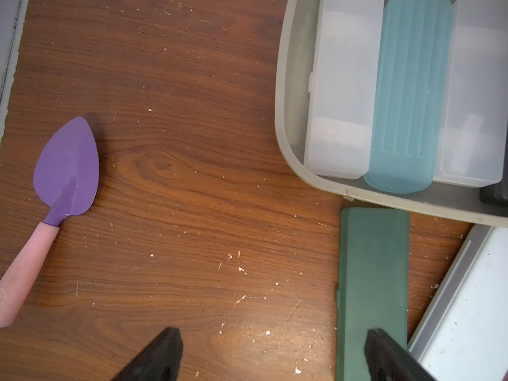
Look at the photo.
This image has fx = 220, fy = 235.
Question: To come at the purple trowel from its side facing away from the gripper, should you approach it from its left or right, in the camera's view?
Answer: left

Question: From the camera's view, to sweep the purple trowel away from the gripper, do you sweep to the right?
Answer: no

